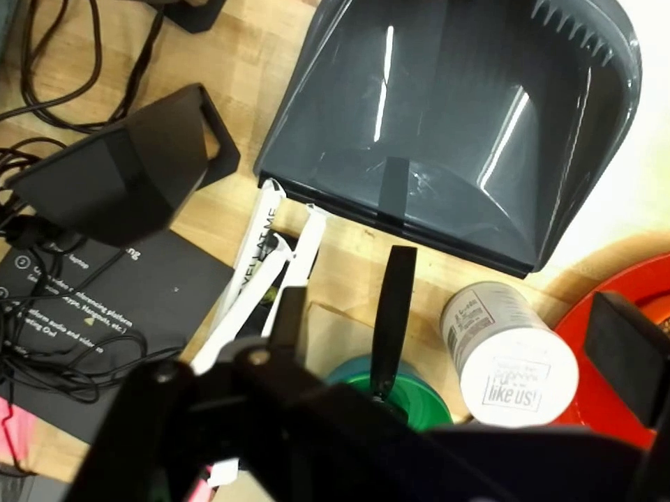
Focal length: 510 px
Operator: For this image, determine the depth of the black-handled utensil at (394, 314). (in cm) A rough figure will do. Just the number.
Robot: 33
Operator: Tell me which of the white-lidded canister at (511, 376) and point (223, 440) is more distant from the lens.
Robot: white-lidded canister at (511, 376)
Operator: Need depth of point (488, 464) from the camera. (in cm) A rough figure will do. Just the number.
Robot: 8
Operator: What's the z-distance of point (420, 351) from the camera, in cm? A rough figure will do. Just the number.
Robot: 43
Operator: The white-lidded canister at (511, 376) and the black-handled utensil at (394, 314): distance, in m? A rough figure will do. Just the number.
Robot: 0.09
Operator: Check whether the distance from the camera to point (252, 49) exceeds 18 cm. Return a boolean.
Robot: True
